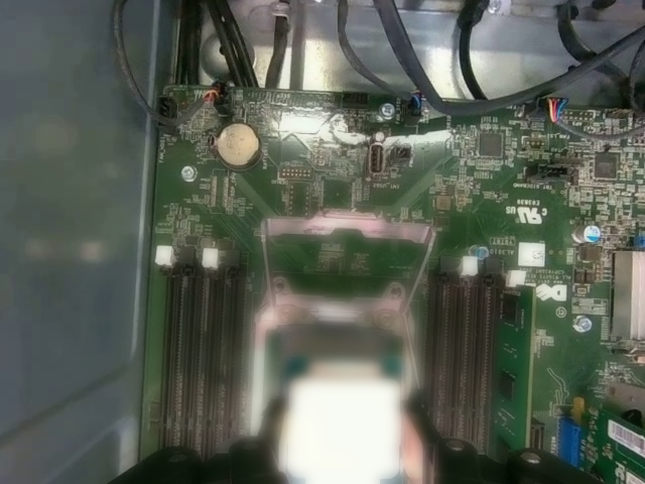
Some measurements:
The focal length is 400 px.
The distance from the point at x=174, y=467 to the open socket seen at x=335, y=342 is 3.8 inches.
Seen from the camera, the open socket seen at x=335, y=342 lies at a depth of 7.2 inches.
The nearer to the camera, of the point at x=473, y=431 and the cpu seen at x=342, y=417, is the cpu seen at x=342, y=417.
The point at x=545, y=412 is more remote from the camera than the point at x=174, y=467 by 3.8 inches.
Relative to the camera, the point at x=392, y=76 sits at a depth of 8.3 inches.
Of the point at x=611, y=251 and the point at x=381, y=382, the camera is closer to the point at x=381, y=382.
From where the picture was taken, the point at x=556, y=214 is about 7.7 inches away.
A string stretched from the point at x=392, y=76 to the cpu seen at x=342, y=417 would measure 6.7 inches.
